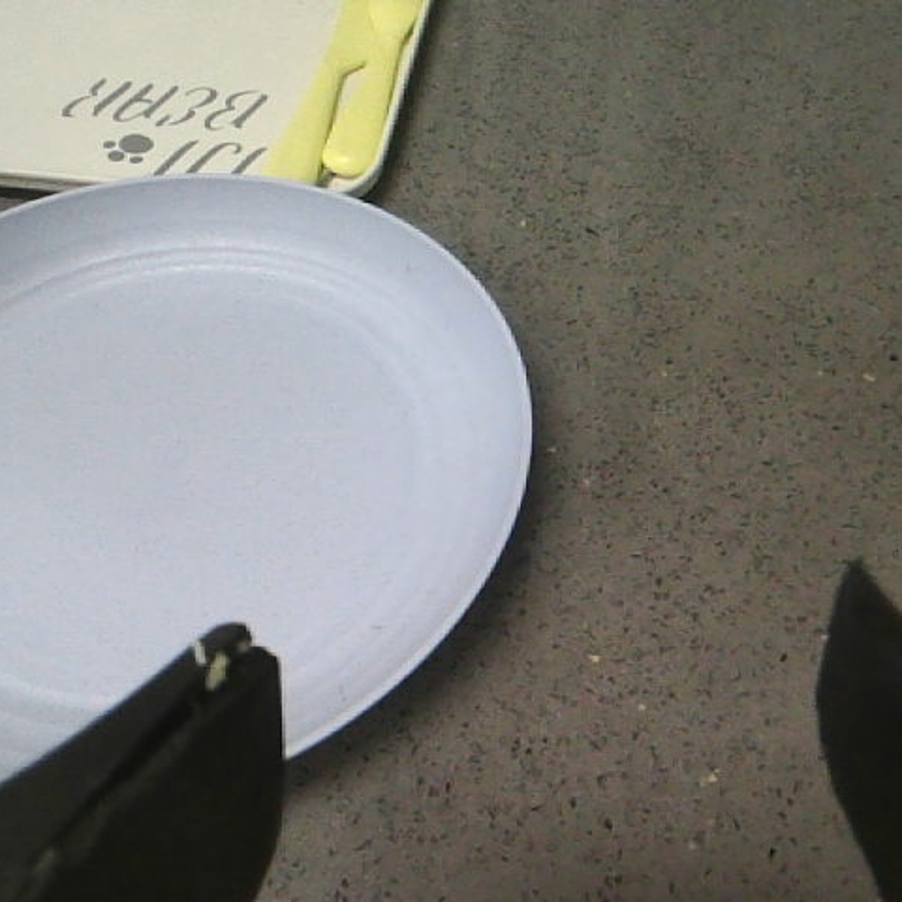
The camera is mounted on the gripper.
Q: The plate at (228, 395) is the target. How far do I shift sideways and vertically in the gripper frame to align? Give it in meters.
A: It's 0.105 meters to the left and 0.029 meters down.
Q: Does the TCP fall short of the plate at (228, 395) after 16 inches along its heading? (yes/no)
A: no
